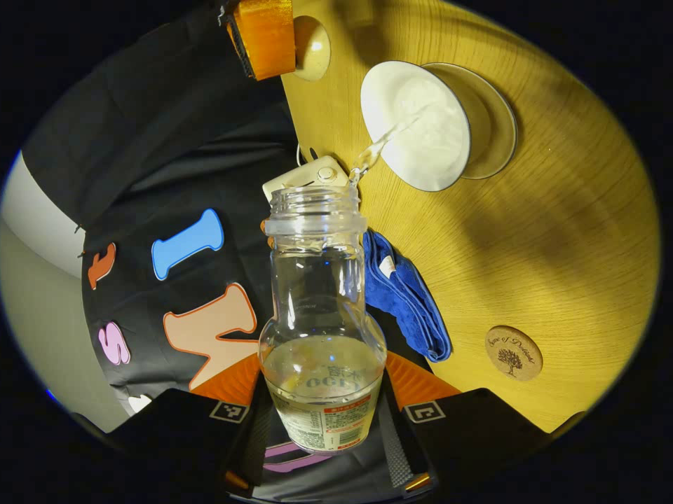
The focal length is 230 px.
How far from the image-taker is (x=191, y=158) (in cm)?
55.9

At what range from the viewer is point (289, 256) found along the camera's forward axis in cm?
9.2

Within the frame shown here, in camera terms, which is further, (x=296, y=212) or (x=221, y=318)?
(x=221, y=318)

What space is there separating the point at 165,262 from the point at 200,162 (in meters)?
0.37

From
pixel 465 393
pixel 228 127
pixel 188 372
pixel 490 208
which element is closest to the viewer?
pixel 465 393

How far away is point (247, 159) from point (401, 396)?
73.1 centimetres

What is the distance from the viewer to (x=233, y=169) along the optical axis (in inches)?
23.09

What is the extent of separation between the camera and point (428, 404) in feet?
0.22

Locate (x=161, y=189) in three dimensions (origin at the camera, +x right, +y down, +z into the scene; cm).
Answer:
(-57.7, -24.3, 55.3)

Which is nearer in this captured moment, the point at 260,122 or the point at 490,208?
the point at 490,208

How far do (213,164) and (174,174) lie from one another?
0.15 meters

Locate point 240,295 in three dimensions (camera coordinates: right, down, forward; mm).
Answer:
(-231, 119, 494)

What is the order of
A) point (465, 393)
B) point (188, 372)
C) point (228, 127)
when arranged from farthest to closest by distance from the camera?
point (228, 127)
point (188, 372)
point (465, 393)

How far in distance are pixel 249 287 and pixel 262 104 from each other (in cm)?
58.3

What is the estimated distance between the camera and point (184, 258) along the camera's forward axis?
0.52 meters

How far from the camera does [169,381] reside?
405 millimetres

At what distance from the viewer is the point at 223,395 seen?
0.07 meters

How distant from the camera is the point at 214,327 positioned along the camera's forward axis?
45.3 cm

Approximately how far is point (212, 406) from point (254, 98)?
0.69 metres

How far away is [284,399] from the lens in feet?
0.28

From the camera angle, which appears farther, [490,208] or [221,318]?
[221,318]

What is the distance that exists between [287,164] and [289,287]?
1.990 feet

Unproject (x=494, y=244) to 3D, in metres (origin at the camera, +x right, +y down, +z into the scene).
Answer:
(0.138, -0.008, 0.161)
